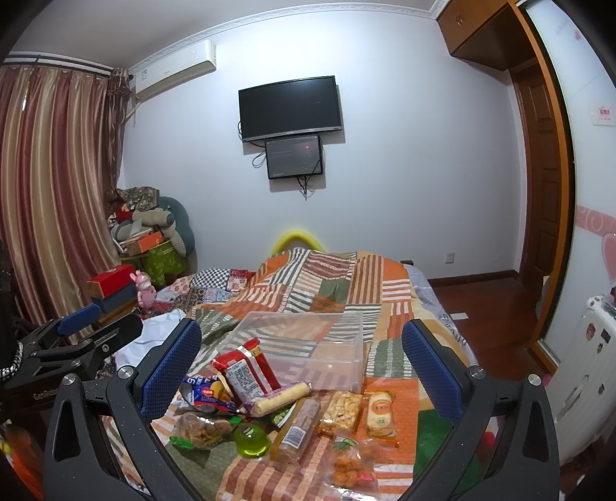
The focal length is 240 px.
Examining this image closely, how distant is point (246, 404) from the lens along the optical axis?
284mm

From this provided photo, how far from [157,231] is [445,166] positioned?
2312 millimetres

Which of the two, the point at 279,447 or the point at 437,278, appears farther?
the point at 437,278

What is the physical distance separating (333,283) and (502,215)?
1.85m

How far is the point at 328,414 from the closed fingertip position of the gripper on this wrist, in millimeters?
234

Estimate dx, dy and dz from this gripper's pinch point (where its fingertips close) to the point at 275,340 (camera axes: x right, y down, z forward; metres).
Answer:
(-0.062, 0.161, 0.400)

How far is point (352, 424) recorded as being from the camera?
253 mm

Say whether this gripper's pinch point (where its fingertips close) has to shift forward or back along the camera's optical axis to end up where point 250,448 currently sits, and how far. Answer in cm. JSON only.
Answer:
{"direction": "forward", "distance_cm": 9.6}

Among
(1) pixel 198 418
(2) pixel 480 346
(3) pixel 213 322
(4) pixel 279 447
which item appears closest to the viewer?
(4) pixel 279 447

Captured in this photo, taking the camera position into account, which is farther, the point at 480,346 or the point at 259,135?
the point at 259,135

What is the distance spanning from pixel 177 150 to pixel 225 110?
1.775ft

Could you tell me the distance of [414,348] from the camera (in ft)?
0.30

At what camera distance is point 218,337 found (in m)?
0.54

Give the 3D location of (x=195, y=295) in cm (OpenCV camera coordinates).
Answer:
(-56.9, 21.4, 118.4)

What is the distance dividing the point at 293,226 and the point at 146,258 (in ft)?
3.81

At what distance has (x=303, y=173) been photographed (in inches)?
62.91

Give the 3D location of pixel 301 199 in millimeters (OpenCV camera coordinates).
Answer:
(4, -419, 1735)

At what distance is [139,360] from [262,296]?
1.710ft

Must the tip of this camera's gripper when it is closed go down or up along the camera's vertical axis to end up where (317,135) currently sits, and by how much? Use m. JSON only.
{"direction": "up", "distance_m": 0.873}

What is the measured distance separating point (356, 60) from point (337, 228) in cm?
136.7

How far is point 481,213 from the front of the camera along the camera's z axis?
5.142 feet

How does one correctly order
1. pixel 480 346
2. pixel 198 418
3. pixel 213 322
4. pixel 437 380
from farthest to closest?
1. pixel 480 346
2. pixel 213 322
3. pixel 198 418
4. pixel 437 380

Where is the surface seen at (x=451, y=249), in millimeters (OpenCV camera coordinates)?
(1257, -54, 1705)

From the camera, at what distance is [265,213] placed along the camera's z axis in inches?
70.83

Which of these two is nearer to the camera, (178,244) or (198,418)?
(198,418)

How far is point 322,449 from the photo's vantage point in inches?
9.19

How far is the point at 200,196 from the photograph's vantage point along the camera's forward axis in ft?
5.96
